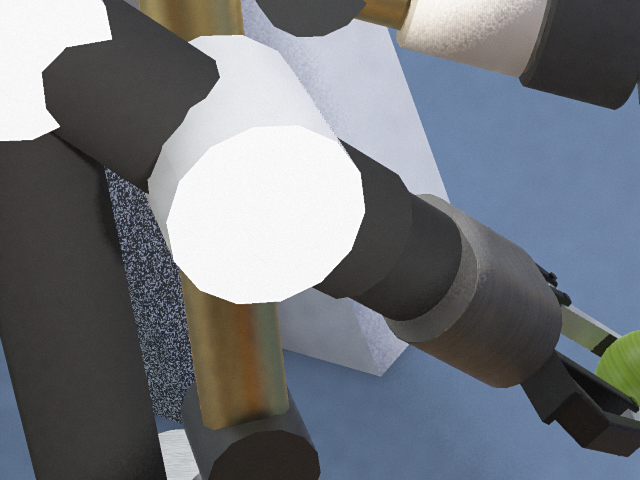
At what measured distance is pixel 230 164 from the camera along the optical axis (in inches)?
25.87

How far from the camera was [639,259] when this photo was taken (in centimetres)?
263.9

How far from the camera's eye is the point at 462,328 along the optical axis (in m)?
0.758

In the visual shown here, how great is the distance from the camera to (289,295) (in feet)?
2.272

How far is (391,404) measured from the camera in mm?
2568

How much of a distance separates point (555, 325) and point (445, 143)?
225.6 centimetres

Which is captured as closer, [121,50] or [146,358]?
[121,50]

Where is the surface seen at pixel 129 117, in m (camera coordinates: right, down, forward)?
(-0.070, -0.045, 0.677)

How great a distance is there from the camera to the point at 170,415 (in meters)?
2.685

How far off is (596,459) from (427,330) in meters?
1.641

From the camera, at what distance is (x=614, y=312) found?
2566mm

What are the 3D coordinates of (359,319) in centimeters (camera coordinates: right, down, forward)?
(5.5, 11.0, 255.8)

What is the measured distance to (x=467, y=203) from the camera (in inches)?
113.51

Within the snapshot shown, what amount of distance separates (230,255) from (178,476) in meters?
0.615

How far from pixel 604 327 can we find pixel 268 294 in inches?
10.61

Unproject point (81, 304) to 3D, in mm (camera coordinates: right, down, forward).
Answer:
(-97, 26, 747)

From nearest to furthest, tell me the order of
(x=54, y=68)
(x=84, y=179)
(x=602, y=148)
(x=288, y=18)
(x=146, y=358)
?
(x=54, y=68) → (x=84, y=179) → (x=288, y=18) → (x=146, y=358) → (x=602, y=148)

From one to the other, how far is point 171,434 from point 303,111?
2.176ft

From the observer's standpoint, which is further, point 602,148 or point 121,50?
point 602,148

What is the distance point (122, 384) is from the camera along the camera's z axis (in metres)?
0.777

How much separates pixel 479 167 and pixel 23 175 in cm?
227.2

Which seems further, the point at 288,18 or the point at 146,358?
the point at 146,358

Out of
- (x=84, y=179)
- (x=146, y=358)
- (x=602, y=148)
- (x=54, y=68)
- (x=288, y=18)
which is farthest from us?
(x=602, y=148)
